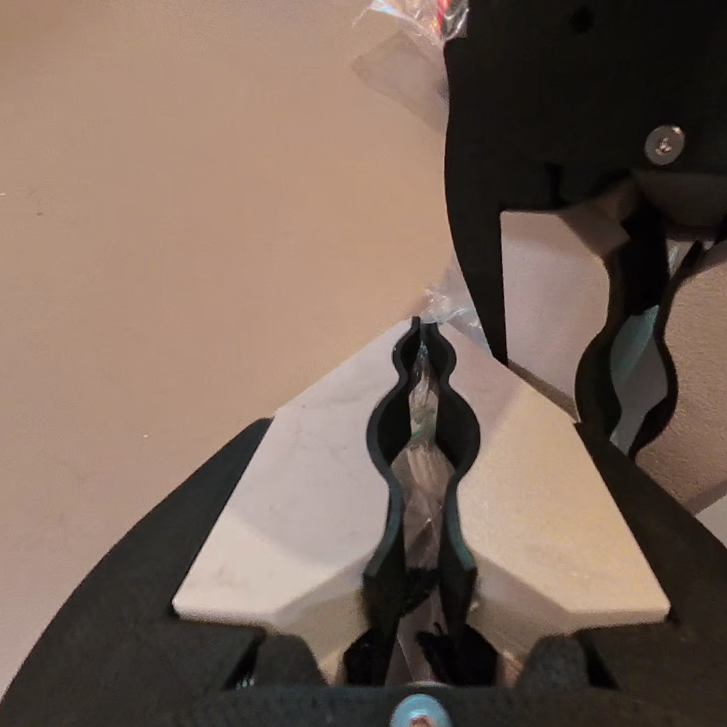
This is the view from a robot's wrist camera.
nearer to lens (the spot at pixel (321,575) / the spot at pixel (623,244))	spot at pixel (321,575)
lens-to-spot at pixel (345,415) distance (metres)	0.10
spatial distance the spot at pixel (345,415) to the spot at pixel (245,455) (metres)	0.02
